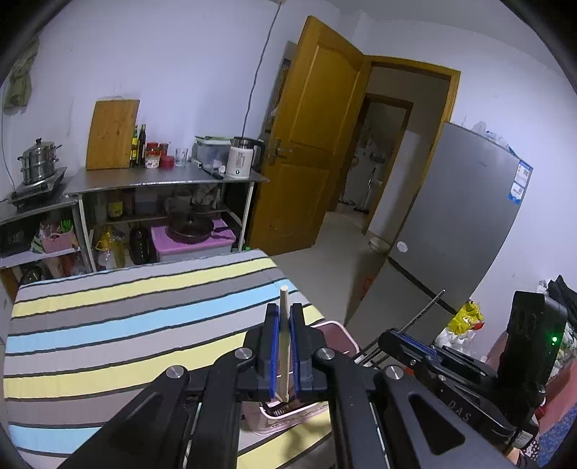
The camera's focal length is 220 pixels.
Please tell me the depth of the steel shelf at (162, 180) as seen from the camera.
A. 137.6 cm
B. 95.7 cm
B. 95.7 cm
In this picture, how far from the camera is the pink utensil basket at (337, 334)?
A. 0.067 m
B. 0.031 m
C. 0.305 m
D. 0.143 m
C. 0.305 m
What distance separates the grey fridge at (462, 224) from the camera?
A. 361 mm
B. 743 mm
B. 743 mm
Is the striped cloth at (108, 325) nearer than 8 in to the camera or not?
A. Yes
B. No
B. No
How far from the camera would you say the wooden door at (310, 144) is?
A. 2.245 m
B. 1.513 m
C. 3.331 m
B. 1.513 m
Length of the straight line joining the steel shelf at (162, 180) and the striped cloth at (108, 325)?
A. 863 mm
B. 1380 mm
A. 863 mm
